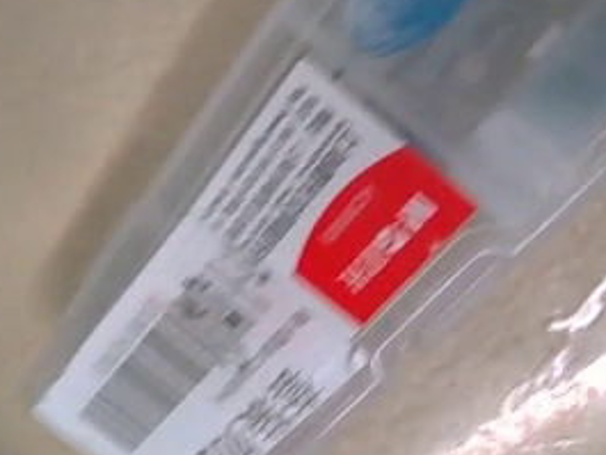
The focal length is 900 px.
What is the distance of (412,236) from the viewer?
113 millimetres

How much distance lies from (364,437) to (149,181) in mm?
53

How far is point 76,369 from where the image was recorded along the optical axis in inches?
5.39

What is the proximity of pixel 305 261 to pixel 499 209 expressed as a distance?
2.8 centimetres

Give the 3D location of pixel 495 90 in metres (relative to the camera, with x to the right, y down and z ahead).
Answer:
(0.025, -0.017, 0.114)

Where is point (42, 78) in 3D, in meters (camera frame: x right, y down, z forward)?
(-0.037, -0.021, 0.135)

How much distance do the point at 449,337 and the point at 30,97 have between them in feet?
0.231

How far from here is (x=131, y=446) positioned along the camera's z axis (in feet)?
0.460

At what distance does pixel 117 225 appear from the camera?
0.142 meters

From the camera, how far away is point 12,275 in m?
0.154

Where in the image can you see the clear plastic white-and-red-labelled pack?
(428, 172)

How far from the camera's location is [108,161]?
13.8 cm

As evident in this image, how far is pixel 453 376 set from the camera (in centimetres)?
13.5

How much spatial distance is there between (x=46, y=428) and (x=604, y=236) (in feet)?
0.353

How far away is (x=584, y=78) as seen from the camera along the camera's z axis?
110 millimetres
